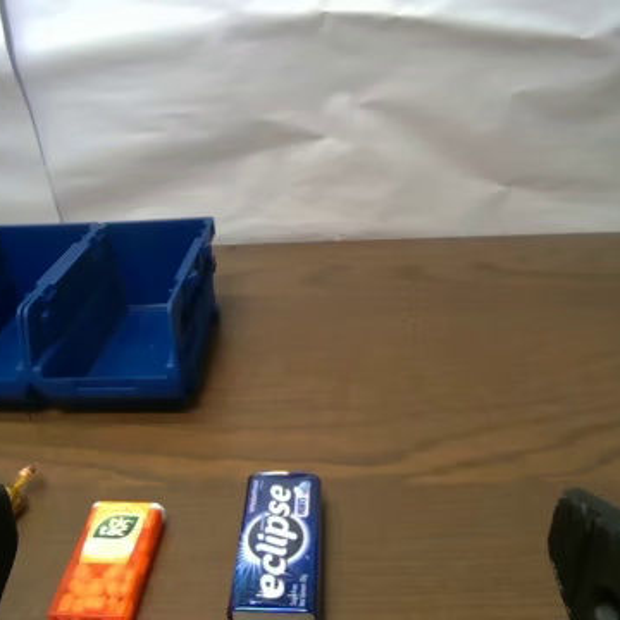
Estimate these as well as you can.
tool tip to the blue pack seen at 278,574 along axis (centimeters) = 9.0
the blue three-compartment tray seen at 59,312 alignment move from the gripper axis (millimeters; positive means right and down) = (-162, 108)
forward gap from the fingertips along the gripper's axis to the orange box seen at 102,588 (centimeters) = 9.0
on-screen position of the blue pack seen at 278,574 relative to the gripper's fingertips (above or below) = below
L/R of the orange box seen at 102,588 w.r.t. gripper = left
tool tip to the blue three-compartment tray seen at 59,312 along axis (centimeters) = 26.5
